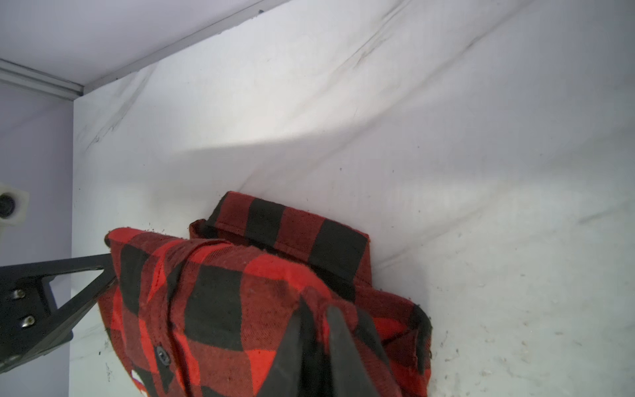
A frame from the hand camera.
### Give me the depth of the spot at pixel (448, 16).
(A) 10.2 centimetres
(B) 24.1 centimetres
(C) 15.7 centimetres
(C) 15.7 centimetres

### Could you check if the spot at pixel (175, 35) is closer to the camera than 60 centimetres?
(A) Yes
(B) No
(A) Yes

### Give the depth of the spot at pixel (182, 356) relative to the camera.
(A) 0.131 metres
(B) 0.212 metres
(A) 0.131 metres

